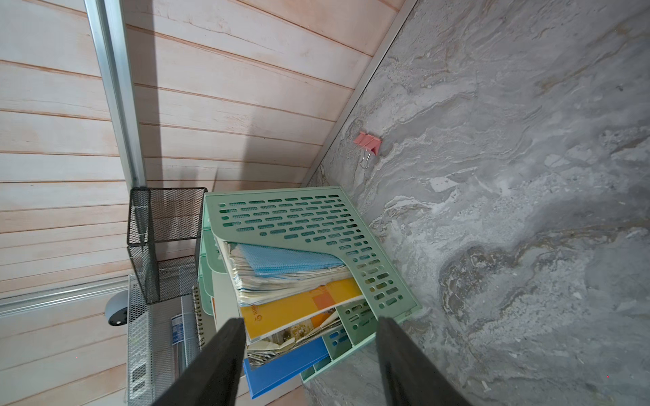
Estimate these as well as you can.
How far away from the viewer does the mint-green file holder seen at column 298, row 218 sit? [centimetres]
38.1 centimetres

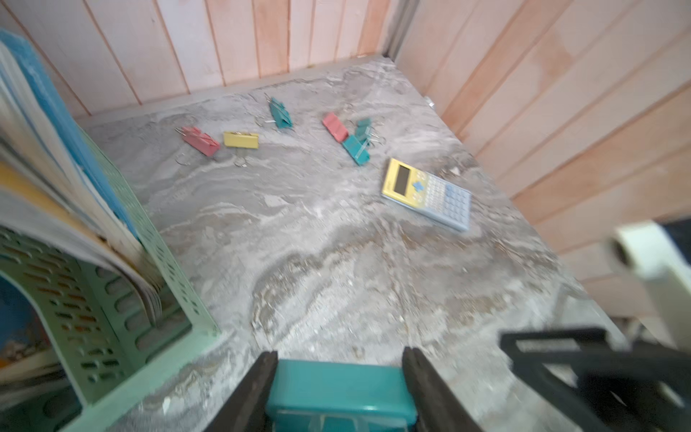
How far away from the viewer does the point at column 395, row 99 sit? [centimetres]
53.1 centimetres

